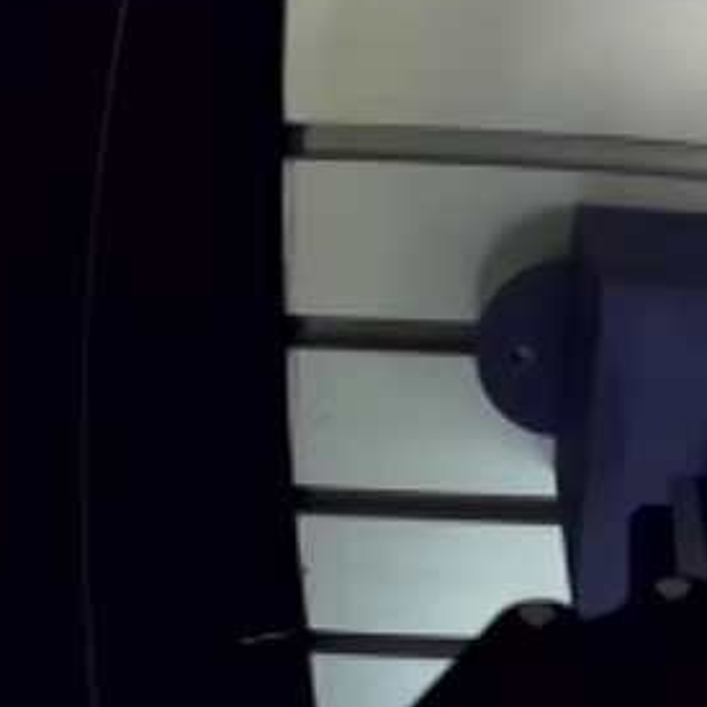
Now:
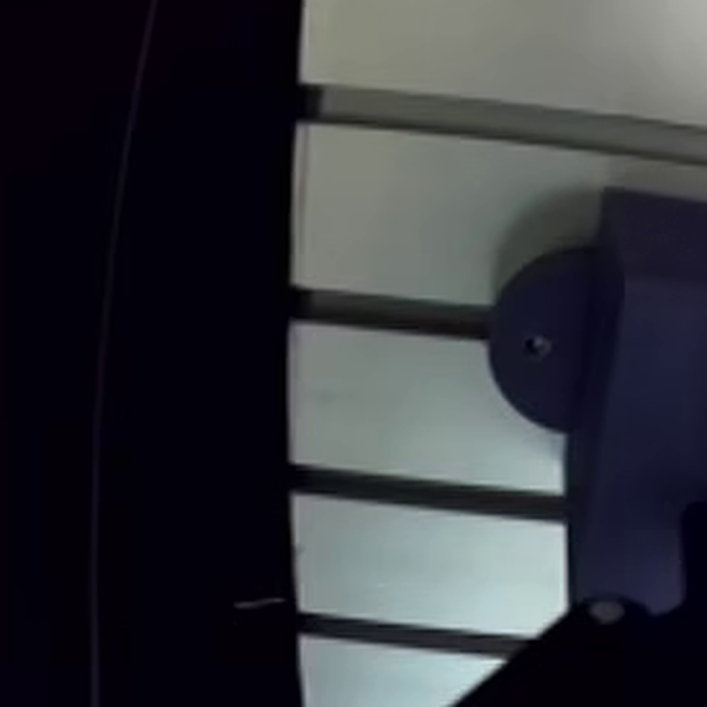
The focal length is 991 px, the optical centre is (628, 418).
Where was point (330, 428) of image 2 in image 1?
[330, 448]
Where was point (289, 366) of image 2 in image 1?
[288, 392]
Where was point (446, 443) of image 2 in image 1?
[441, 455]
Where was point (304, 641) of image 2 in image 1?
[317, 659]
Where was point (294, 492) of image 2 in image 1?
[299, 513]
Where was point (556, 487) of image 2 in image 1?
[549, 490]
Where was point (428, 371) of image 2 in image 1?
[420, 387]
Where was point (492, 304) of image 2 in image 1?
[477, 319]
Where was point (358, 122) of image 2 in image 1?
[342, 155]
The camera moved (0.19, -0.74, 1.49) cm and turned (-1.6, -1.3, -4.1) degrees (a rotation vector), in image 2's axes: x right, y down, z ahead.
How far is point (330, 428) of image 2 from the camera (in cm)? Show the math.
In image 1: (330, 448)
Lens distortion: too large to triangulate
Estimated depth ~ 24.8 cm
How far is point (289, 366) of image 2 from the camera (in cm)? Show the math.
In image 1: (288, 392)
Lens distortion: too large to triangulate
Estimated depth ~ 24.0 cm
